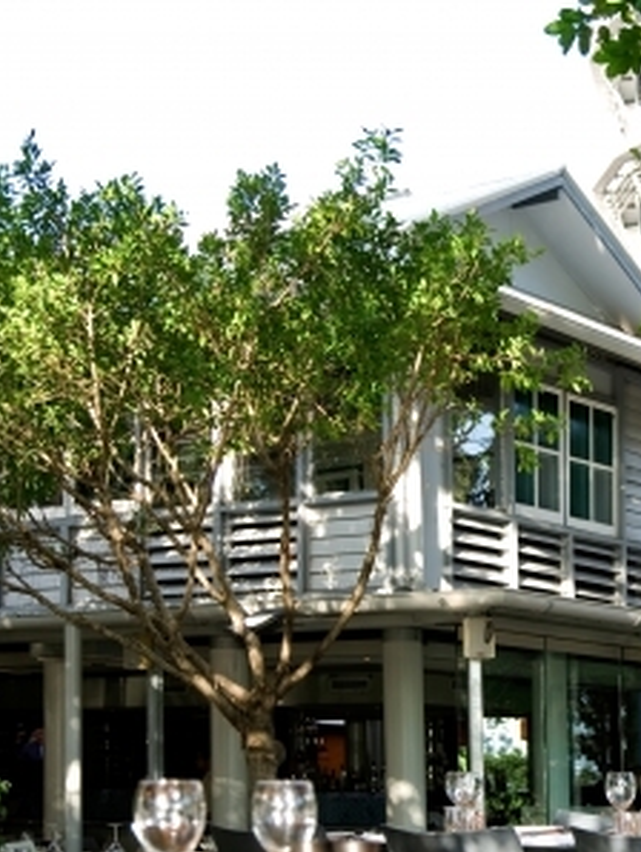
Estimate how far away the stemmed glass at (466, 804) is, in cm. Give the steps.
Edges: (463, 770), (463, 831)
Real span ~ 32.8 cm
Span in the image = 831 - 770 = 61 px
Focal length ~ 2140 px
Depth = focal length * real span / span in the image = 2140 * 32.8 / 61 = 1150.7 cm
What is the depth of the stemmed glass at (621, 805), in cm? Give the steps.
Edges: (620, 771), (620, 833)
Real span ~ 32.3 cm
Span in the image = 833 - 771 = 62 px
Depth = focal length * real span / span in the image = 2140 * 32.3 / 62 = 1114.9 cm
